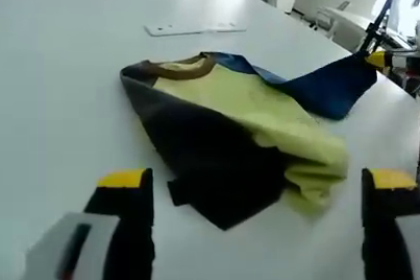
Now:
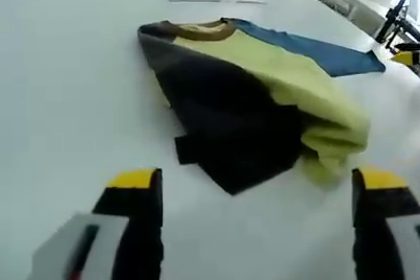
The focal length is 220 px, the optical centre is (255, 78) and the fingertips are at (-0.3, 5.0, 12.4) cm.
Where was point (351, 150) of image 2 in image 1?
[332, 182]
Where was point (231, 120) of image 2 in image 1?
[217, 162]
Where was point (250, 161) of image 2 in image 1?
[238, 198]
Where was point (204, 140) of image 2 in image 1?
[193, 180]
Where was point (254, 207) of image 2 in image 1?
[246, 240]
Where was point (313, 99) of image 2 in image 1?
[291, 140]
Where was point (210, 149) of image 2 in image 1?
[199, 188]
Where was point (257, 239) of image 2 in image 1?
[251, 268]
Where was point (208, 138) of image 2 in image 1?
[197, 180]
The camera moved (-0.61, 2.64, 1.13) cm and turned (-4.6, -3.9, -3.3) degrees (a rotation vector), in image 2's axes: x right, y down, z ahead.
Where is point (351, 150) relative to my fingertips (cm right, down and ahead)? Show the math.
Match in image 1: (332, 182)
Lens distortion: too large to triangulate
Depth by eye ≈ 19.7 cm
Right of the camera ≈ 9.6 cm
Down from the camera ≈ 7.2 cm
Offset = (right, down, depth) - fingertips = (9.6, 7.2, 19.7) - (-0.3, 5.0, 12.4) = (9.9, 2.2, 7.3) cm
If I closed now, would that point be between the fingertips? no
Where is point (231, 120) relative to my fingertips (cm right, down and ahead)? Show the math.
Match in image 1: (217, 162)
Lens distortion: too large to triangulate
Depth by eye ≈ 20.3 cm
Right of the camera = (x - centre x) · depth / focal length = (231 - 255) · 20.3 / 220 = -2.2 cm
Down from the camera = (y - centre y) · depth / focal length = (120 - 78) · 20.3 / 220 = 3.9 cm
Offset = (right, down, depth) - fingertips = (-2.2, 3.9, 20.3) - (-0.3, 5.0, 12.4) = (-1.9, -1.1, 7.9) cm
If I closed now, would that point be between the fingertips? no
